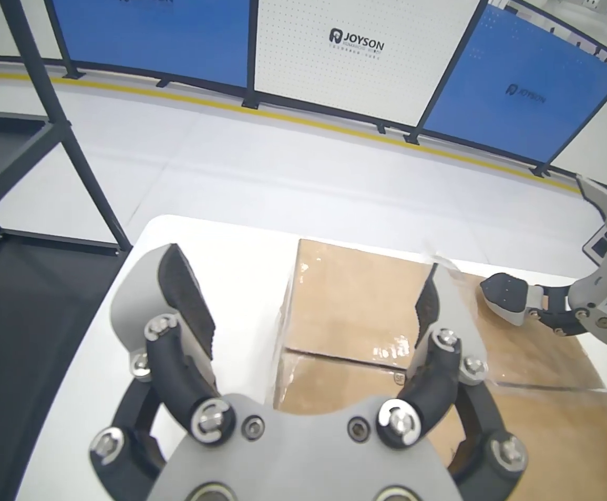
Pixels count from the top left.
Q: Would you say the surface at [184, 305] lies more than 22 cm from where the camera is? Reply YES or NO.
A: NO.
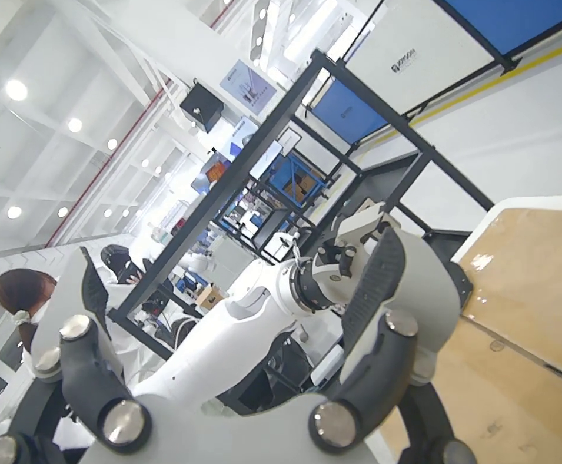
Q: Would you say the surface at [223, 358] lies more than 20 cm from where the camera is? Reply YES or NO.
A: YES.
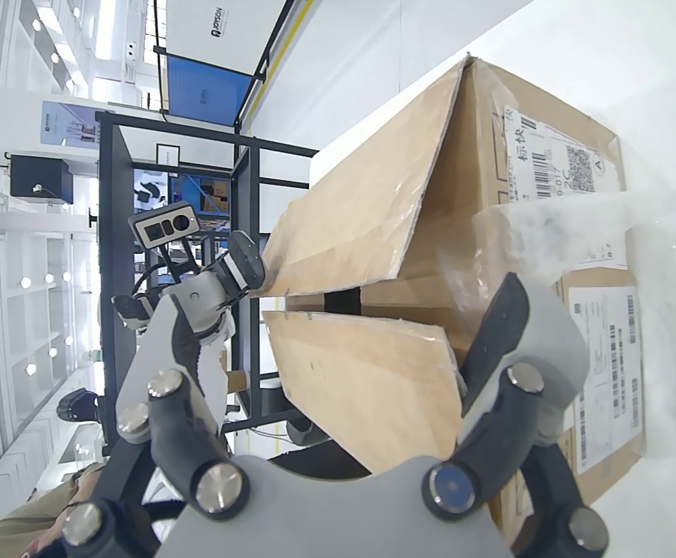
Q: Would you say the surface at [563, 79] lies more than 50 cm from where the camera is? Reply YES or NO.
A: NO.
